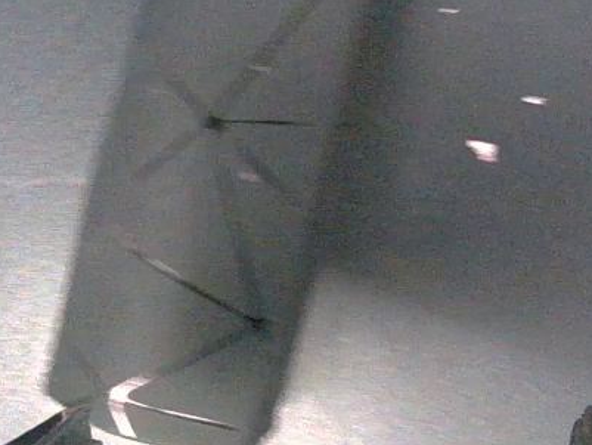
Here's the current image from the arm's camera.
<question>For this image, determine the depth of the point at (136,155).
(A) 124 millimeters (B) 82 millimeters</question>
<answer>(A) 124 millimeters</answer>
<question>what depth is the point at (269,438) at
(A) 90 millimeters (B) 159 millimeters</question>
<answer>(B) 159 millimeters</answer>
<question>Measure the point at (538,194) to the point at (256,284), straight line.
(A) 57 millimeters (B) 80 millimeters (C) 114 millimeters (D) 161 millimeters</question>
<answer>(B) 80 millimeters</answer>
